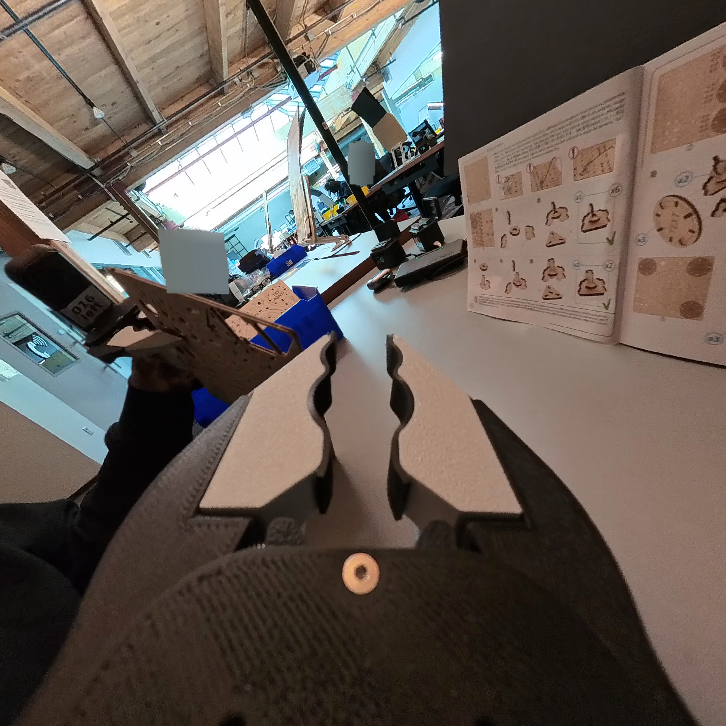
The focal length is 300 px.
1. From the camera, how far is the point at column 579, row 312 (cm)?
25.2
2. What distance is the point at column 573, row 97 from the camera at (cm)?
22.0
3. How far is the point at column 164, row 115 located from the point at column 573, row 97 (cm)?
668.3
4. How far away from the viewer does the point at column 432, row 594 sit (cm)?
4.7
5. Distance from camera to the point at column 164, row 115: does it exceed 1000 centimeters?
no
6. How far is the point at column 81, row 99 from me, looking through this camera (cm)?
367.7
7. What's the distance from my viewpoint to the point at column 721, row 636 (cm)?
11.4
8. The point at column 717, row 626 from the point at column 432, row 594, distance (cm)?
15.6
